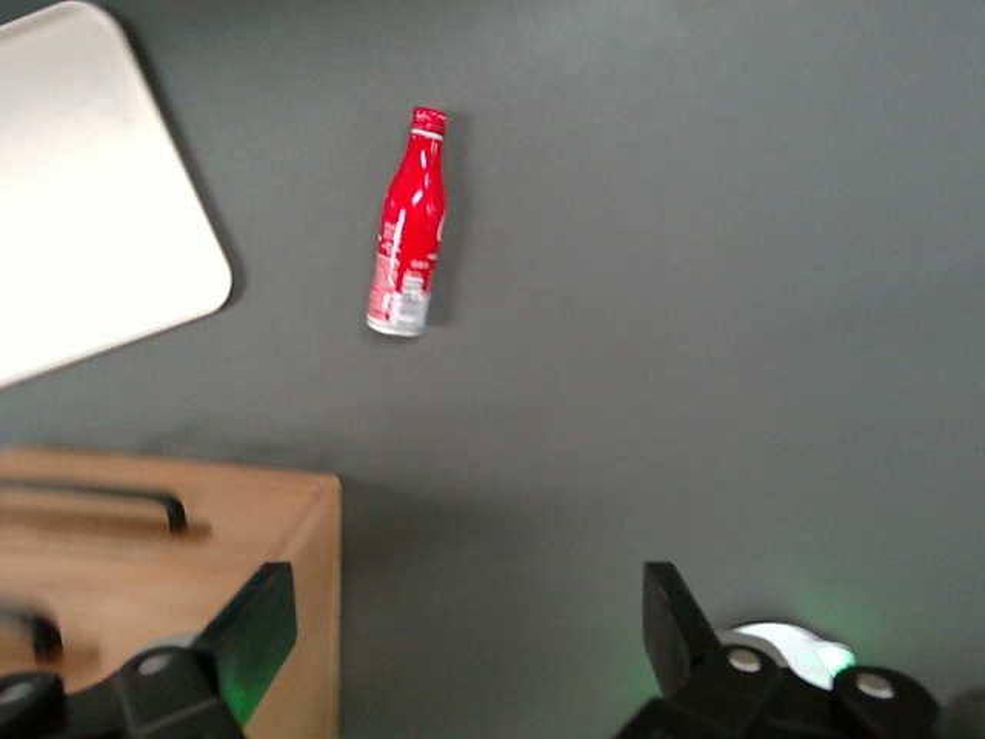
Depth to the tray at (x=77, y=200), please. Round it. Spell it out.
Answer: Twenty inches.
Estimate the distance between the camera and the bottle at (x=410, y=224). Round it. Spell it out.
Answer: Nineteen inches.
Would you mind estimating how wide the bottle at (x=410, y=224) is? Round it. Spell it out.
Answer: Two inches.
How much distance lies between the tray at (x=77, y=200) and the bottle at (x=410, y=224), point to point? Round it. Spell it out.
Answer: Twelve inches.
Looking at this picture, how long is the bottle at (x=410, y=224)? Round it. Spell it out.
Answer: Seven inches.
